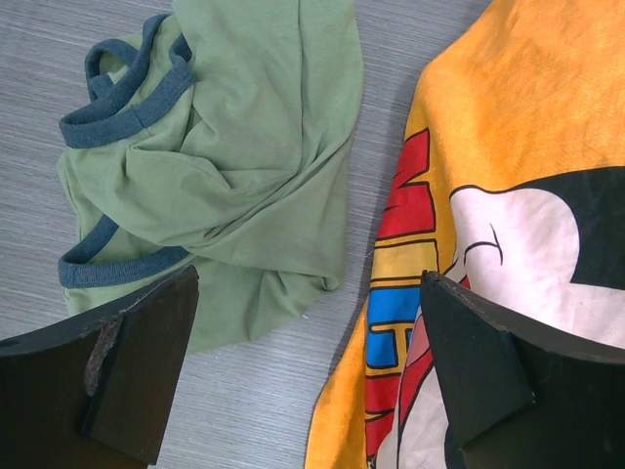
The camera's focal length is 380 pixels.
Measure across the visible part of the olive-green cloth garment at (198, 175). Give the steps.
Actual size ≈ 22.0 cm
Endpoints: (61, 175), (347, 175)
Apparent size = 347 − 61 = 286 px
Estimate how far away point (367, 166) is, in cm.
32.1
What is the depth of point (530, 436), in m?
0.074
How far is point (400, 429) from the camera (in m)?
0.213
